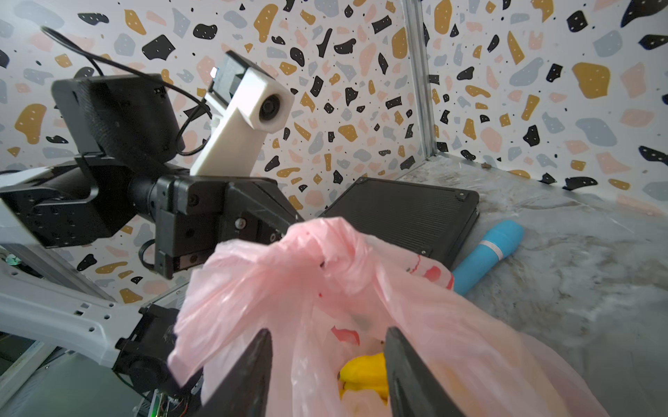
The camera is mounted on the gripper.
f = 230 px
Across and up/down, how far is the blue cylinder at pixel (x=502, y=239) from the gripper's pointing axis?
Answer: Right: 0.273 m / down: 0.121 m.
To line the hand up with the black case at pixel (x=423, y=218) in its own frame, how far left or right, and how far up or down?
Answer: Right: 0.173 m / down: 0.125 m.
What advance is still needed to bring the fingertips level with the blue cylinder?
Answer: 0.251 m.
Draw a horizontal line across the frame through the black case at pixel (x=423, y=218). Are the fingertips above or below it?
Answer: Below.
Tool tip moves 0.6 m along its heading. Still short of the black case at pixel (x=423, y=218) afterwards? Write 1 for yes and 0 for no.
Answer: 0
